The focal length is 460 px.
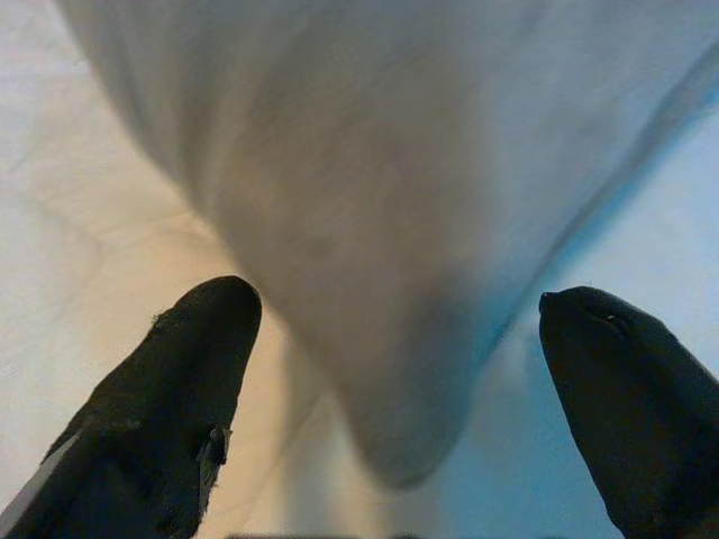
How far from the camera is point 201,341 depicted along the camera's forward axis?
7.4 cm

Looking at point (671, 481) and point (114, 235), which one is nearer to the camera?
point (671, 481)

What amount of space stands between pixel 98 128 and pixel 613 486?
0.27m

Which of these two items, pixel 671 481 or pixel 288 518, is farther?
pixel 288 518

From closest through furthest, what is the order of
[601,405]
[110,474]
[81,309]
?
[110,474] < [601,405] < [81,309]

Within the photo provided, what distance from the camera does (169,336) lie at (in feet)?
0.24

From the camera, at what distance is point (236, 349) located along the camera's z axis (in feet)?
0.28

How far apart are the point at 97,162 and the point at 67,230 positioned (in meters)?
0.04

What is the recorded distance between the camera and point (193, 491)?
69 mm

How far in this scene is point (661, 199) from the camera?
0.480 ft

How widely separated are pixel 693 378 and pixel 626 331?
0.01m

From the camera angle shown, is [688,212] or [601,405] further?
[688,212]

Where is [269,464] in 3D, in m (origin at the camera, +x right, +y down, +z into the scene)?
(-0.030, 0.062, 0.144)

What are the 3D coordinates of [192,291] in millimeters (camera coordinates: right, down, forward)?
(-35, 4, 91)

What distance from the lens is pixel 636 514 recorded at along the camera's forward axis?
0.228 ft

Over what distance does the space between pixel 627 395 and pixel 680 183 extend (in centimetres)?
11.0

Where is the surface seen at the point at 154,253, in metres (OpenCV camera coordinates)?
(-0.089, -0.007, 0.191)

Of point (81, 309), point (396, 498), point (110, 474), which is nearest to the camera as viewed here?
point (110, 474)

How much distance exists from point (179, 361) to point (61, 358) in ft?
0.48

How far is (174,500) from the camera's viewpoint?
0.211ft

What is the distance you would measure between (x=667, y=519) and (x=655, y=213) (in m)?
0.11

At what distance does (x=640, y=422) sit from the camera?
0.07 metres

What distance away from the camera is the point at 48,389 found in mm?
174
